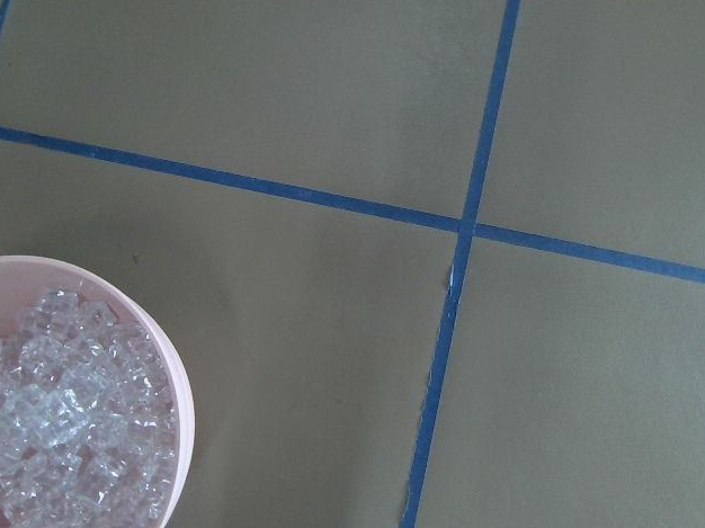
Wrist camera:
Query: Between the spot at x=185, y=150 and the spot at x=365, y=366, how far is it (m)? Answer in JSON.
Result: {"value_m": 0.212}
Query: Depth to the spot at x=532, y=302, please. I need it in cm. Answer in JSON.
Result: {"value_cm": 36.5}
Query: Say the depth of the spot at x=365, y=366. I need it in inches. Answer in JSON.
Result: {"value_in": 14.4}
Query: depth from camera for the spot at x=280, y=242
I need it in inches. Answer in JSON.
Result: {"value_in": 15.1}
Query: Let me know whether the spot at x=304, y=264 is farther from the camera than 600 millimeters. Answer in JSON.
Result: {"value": false}
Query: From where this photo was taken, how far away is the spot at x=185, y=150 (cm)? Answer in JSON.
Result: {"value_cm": 39.8}
